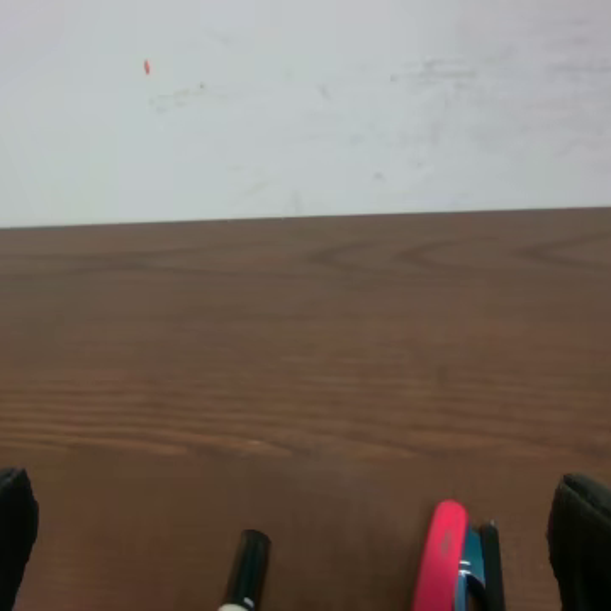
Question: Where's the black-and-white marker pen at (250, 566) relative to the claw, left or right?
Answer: Left, I think.

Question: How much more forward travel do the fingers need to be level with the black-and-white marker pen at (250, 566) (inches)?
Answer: Looks like 4.0 inches.

